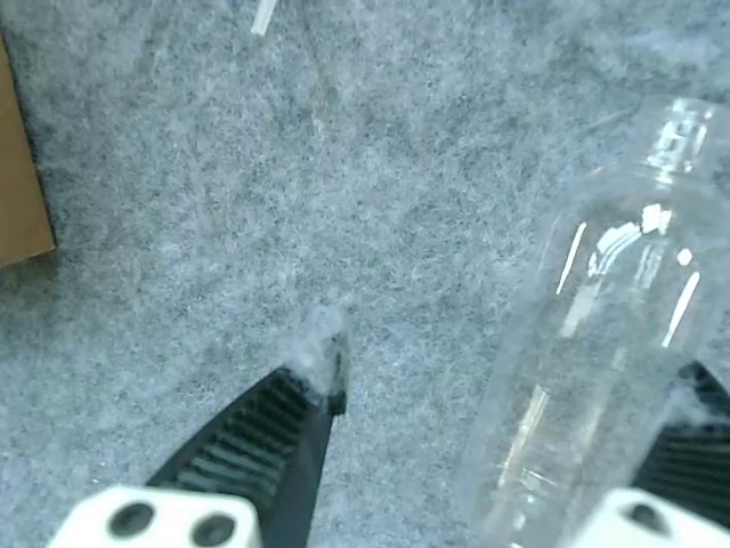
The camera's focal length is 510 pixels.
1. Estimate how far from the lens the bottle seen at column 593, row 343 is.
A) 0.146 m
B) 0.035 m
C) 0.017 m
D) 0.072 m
A)
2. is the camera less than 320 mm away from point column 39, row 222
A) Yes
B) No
A)
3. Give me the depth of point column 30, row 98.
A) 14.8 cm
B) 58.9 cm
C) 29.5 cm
A)
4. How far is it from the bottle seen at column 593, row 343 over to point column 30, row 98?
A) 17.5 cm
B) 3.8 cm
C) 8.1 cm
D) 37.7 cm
A)
